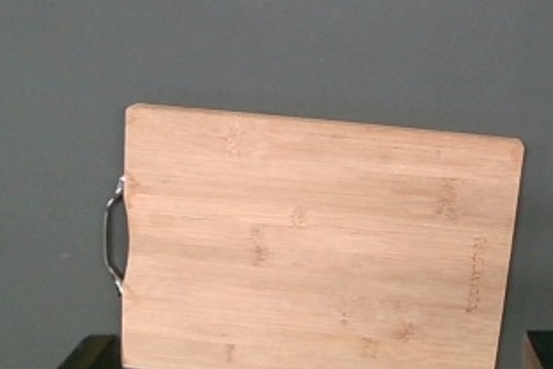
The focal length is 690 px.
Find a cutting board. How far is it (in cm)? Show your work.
Location: (311, 252)
Endpoints: (130, 236), (508, 272)
Apparent size = sqrt((508 - 130)**2 + (272 - 236)**2) = 380 px
Real size ~ 32.4 cm
Depth = focal length * real size / apparent size = 690 * 32.4 / 380 = 58.8 cm
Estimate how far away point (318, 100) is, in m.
0.574
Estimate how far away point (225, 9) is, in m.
0.565
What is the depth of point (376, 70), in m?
0.569
